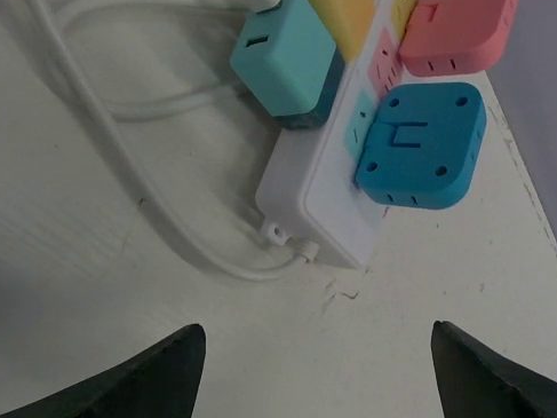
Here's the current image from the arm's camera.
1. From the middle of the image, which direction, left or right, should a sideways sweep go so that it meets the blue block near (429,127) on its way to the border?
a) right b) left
a
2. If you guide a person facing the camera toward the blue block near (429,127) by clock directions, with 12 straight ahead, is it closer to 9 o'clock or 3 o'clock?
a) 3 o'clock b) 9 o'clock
b
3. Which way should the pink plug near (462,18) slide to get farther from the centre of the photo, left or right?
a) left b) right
b
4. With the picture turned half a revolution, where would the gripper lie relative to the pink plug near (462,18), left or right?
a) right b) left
a
